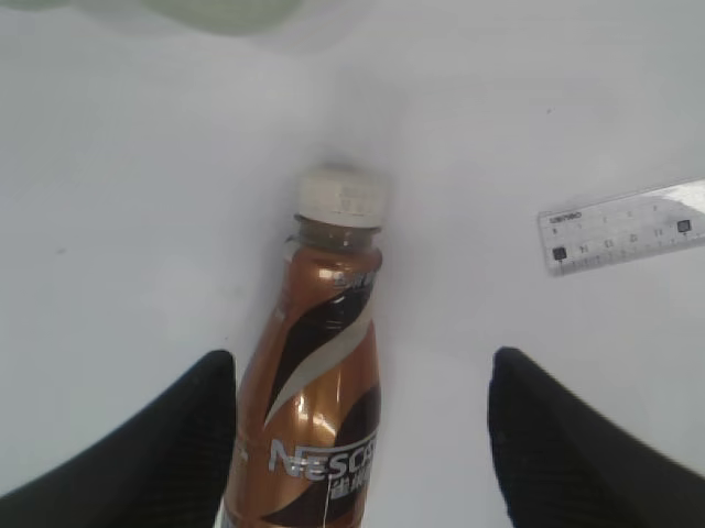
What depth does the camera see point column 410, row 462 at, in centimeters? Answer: It's roughly 27 centimeters from the lens.
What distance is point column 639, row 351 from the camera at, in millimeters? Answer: 250 millimeters.
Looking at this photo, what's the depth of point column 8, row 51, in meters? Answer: Around 0.21 meters.
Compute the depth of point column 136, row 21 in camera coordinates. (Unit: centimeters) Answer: Depth: 21 centimeters.
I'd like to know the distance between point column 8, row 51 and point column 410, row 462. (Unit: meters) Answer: It's about 0.25 meters.
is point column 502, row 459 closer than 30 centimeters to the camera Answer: Yes.
